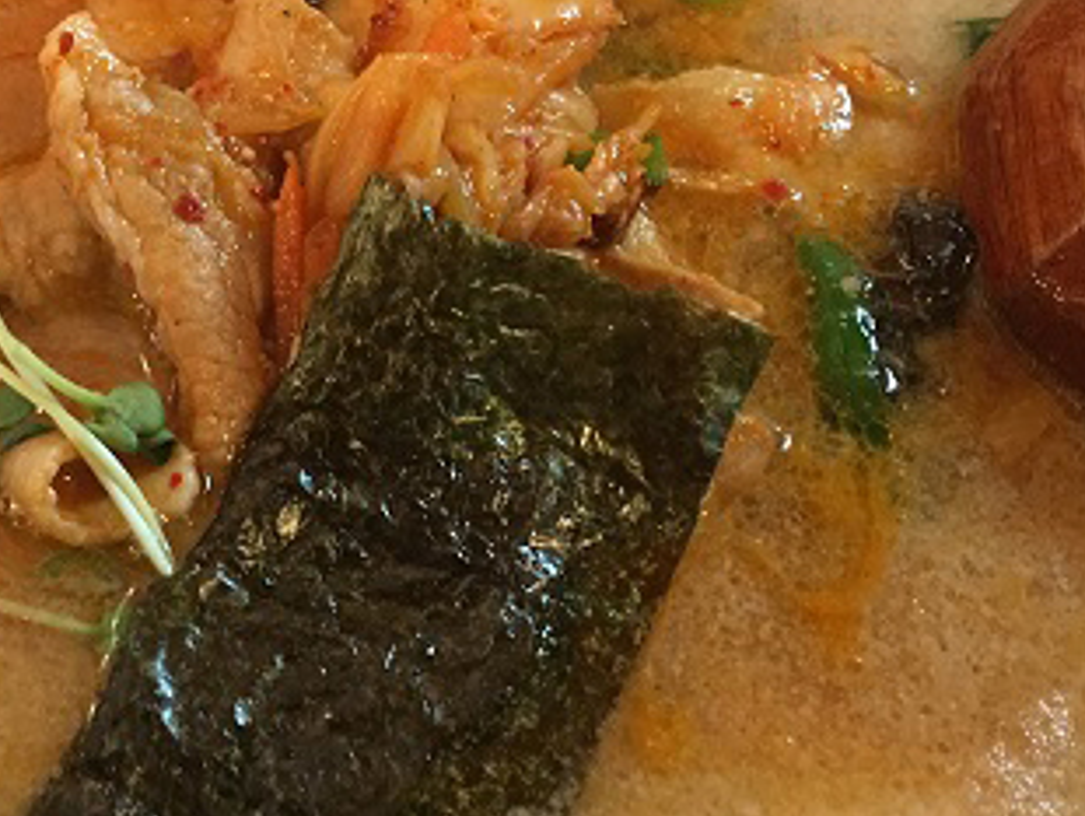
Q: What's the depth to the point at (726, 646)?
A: ~249 mm.
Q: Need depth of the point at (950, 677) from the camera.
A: ~247 mm.
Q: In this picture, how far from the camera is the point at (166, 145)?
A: ~263 mm.
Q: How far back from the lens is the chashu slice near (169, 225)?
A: ~257 mm.
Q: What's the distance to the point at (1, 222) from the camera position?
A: ~263 mm.
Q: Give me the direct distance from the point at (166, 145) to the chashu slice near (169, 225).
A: ~11 mm.
